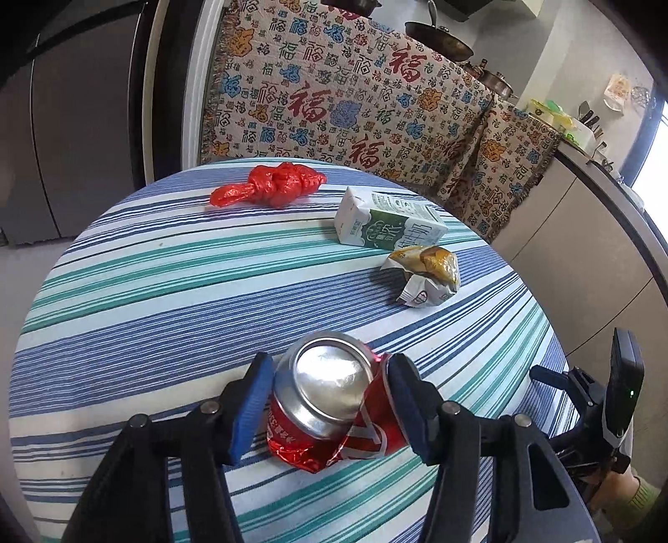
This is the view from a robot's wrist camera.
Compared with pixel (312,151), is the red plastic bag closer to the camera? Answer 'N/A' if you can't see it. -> Yes.
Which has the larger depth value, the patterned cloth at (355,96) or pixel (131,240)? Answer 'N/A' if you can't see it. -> The patterned cloth at (355,96).
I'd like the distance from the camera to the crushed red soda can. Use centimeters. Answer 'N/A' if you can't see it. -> Approximately 10.1 cm.
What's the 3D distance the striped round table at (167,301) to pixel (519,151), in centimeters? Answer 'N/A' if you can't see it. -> roughly 106.4 cm
